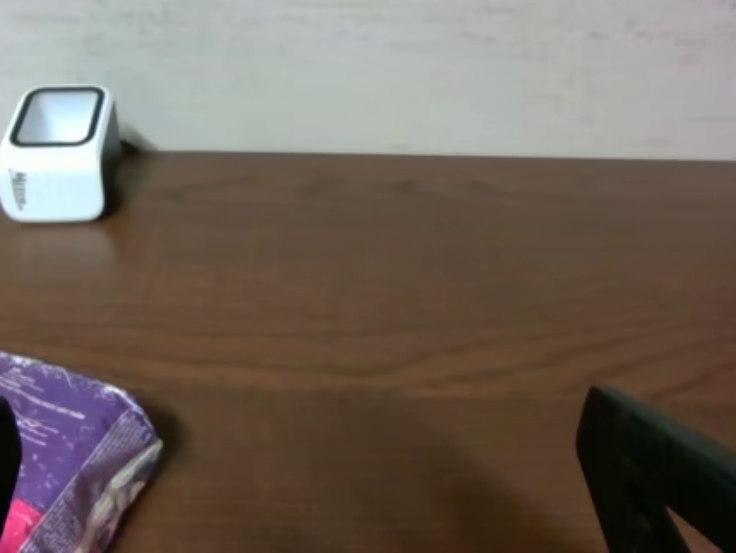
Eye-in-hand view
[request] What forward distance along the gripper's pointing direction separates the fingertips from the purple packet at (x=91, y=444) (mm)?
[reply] Estimated 95 mm.
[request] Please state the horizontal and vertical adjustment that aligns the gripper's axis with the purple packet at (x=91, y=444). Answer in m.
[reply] Move 0.079 m to the left and 0.093 m down.
